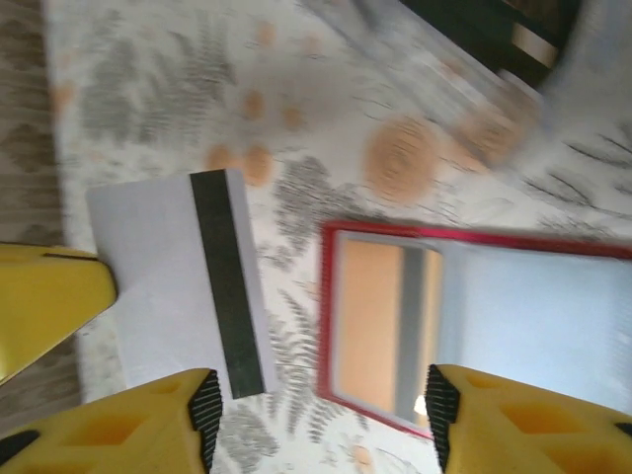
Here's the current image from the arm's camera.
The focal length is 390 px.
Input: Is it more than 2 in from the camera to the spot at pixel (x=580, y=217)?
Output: Yes
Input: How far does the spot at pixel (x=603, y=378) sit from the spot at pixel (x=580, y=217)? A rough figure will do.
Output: Measured point to point, the spot at pixel (x=580, y=217) and the spot at pixel (x=603, y=378) are 2 in apart.
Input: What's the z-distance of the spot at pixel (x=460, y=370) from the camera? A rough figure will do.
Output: The distance between the camera and the spot at pixel (x=460, y=370) comes out to 3 in.
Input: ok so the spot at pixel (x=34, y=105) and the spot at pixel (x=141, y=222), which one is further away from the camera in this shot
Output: Comparing the spot at pixel (x=34, y=105) with the spot at pixel (x=141, y=222), the object at greater depth is the spot at pixel (x=34, y=105).
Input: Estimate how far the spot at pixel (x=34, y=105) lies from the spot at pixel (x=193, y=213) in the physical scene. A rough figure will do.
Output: The spot at pixel (x=193, y=213) and the spot at pixel (x=34, y=105) sit about 23 in from each other.
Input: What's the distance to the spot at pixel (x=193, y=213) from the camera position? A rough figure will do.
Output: The spot at pixel (x=193, y=213) lies at roughly 5 in from the camera.
